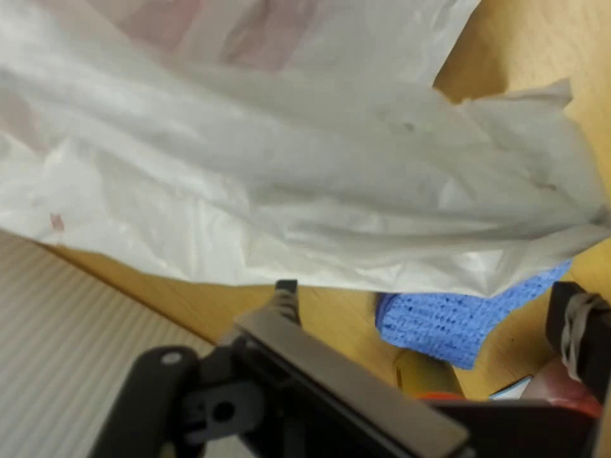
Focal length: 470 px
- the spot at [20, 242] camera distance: 27.9 centimeters
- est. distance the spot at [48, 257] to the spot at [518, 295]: 26.5 centimeters
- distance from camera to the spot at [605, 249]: 24.9 centimeters
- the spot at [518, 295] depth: 23.5 centimeters
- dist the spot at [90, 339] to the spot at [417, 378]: 18.4 centimeters
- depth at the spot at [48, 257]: 28.4 centimeters
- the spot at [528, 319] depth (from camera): 27.6 centimeters
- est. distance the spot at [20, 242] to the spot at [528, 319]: 30.2 centimeters
